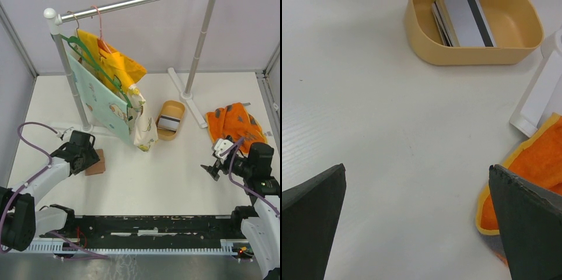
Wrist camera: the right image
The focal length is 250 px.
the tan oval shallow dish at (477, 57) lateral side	right
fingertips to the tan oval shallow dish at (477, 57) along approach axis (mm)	205
